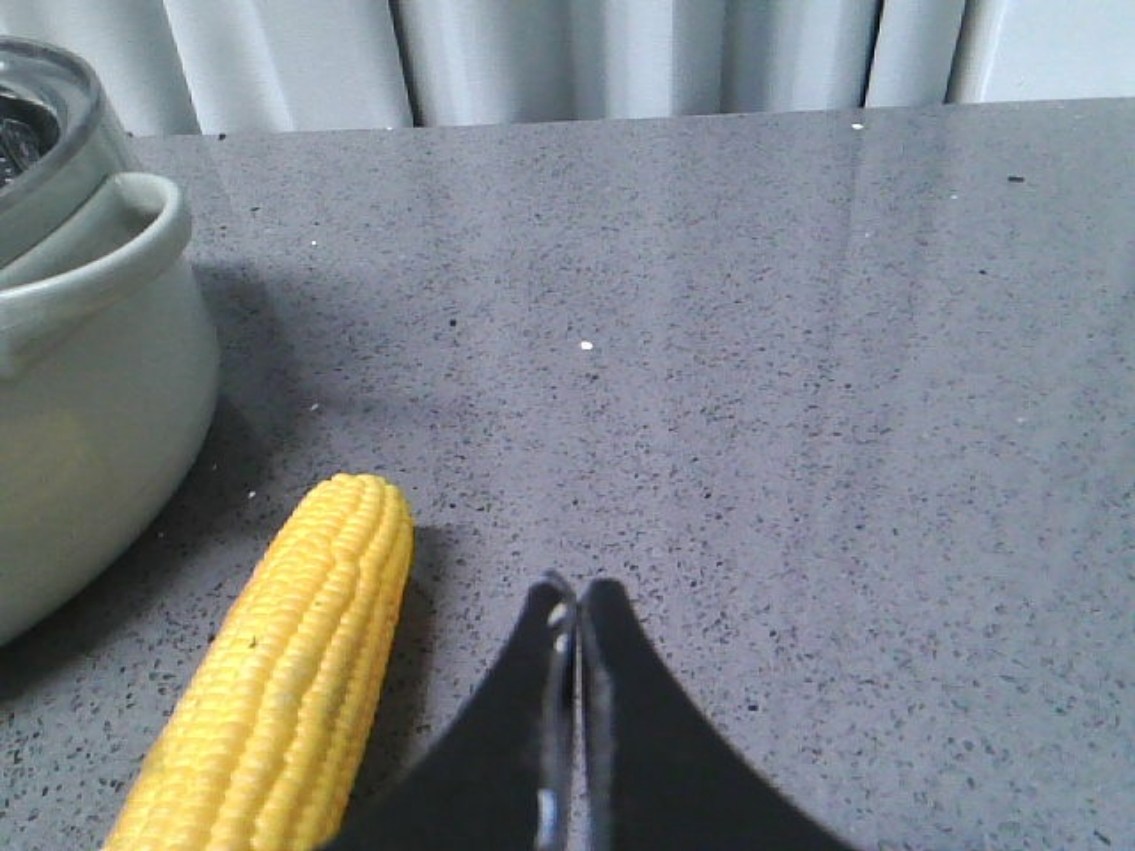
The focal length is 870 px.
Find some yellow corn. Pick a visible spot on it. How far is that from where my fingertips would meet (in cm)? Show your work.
Where the fingertips would meet: pixel (579, 642), depth ≈ 11.7 cm
Yellow corn: pixel (250, 770), depth ≈ 19.7 cm
Forward = object depth − fingertip depth = 19.7 − 11.7 = 8.0 cm
Right of the fingertips ≈ -7.3 cm
Down from the fingertips ≈ 5.0 cm
Total distance = √(forward² + right² + down²) = √(8.0² + (-7.3)² + 5.0²) = 11.9 cm
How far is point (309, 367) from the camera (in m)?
0.392
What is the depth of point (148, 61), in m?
0.594
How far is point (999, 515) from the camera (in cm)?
30.2
